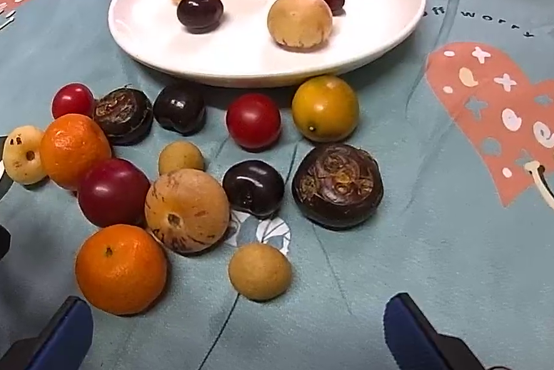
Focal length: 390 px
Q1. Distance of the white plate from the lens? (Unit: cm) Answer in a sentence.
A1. Seen from the camera, the white plate lies at a depth of 26.6cm.

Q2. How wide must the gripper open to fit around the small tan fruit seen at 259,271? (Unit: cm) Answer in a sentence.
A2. A gripper closing on the small tan fruit seen at 259,271 needs an opening of about 2.9cm.

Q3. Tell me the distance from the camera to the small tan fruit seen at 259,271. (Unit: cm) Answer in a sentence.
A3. Relative to the camera, the small tan fruit seen at 259,271 sits at a depth of 16.7cm.

